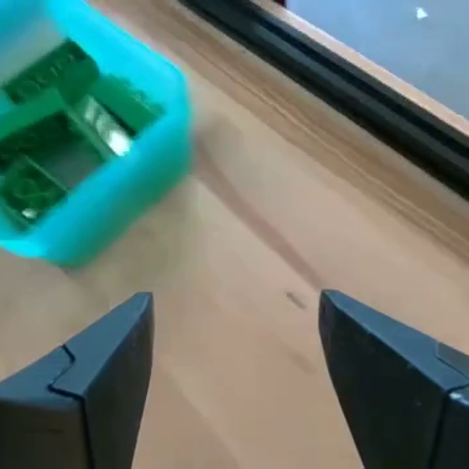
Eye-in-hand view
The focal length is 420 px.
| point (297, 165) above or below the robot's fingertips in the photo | Above. |
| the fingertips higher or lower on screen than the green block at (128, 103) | Lower. |
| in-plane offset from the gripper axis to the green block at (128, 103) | 2.2 inches to the left / 1.6 inches up. |
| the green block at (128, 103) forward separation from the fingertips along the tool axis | 7.0 inches. |
